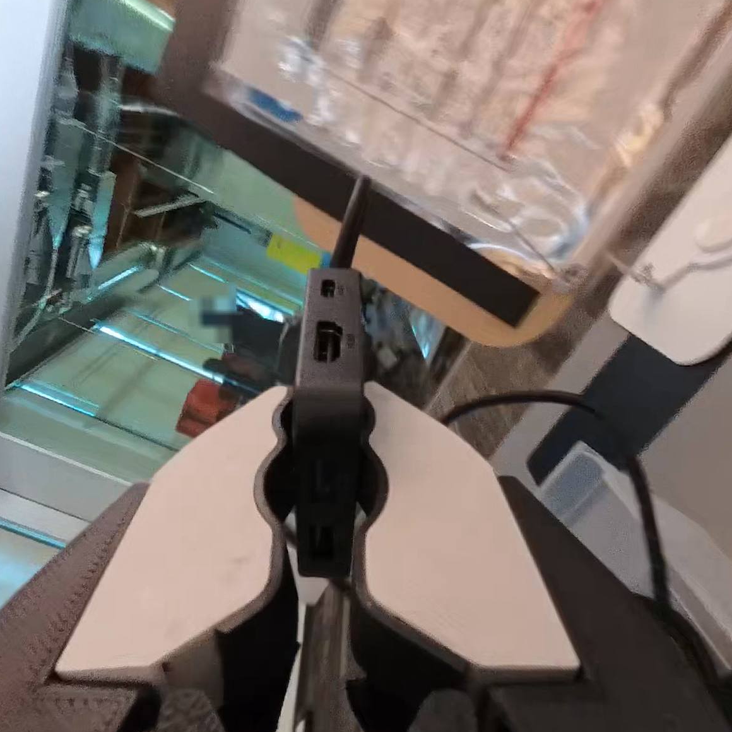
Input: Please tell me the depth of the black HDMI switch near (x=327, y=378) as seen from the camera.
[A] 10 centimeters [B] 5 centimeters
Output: [A] 10 centimeters
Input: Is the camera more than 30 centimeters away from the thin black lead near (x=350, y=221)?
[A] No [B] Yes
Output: [A] No
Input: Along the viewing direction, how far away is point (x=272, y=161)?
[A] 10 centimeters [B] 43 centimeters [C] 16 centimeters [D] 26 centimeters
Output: [B] 43 centimeters
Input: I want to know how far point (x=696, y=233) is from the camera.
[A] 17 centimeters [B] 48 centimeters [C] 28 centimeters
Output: [B] 48 centimeters
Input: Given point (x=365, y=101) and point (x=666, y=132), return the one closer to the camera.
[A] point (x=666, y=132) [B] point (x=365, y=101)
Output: [A] point (x=666, y=132)
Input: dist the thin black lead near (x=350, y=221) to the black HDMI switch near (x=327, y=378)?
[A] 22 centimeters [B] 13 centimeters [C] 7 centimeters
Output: [C] 7 centimeters
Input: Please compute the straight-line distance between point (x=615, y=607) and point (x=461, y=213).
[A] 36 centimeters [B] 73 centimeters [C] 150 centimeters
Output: [A] 36 centimeters
